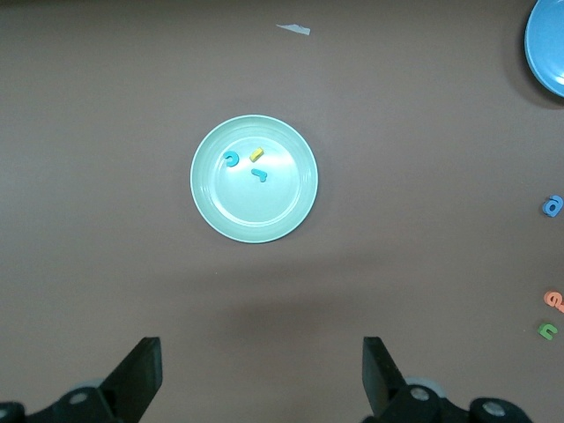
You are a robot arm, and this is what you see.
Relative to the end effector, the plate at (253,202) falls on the left.
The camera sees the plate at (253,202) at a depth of 55.0 cm.
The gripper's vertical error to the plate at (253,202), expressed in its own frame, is 4.9 cm up.
